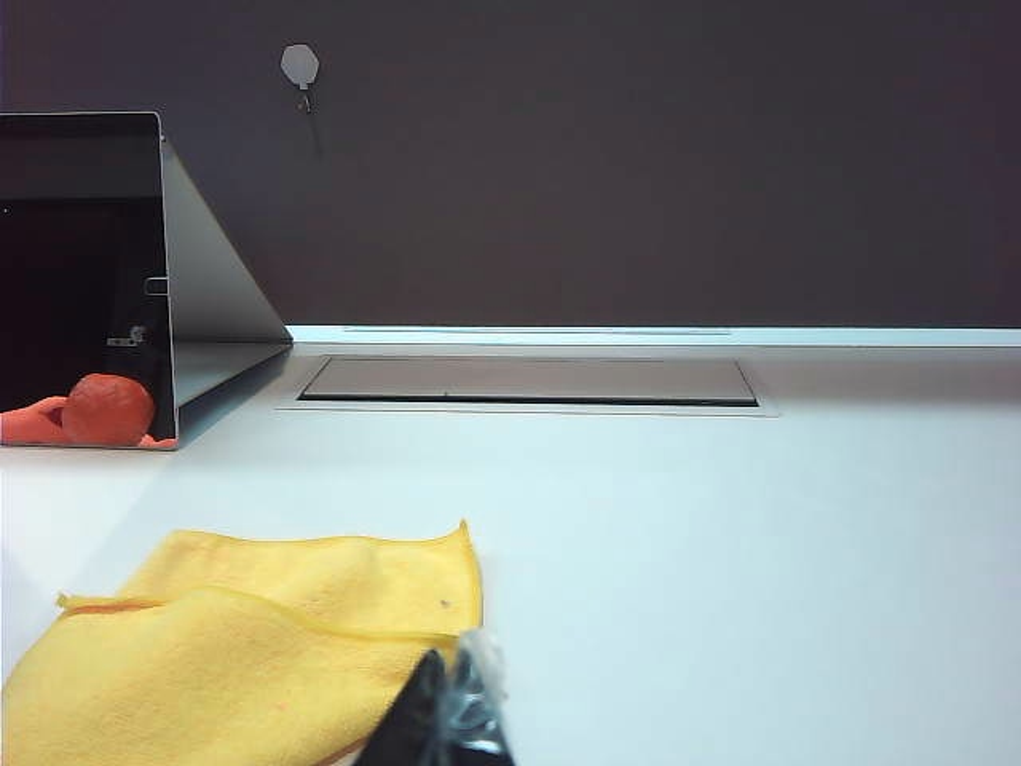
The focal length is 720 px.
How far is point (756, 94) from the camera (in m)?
0.599
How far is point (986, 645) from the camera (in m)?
0.330
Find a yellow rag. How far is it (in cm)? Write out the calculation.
Location: (241, 647)
Edge pixels: (24, 654), (455, 642)
Apparent size = sqrt((455 - 24)**2 + (654 - 642)**2) = 431 px
Physical size ~ 18.5 cm
Depth = focal length * physical size / apparent size = 720 * 18.5 / 431 = 30.9 cm
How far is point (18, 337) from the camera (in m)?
0.520
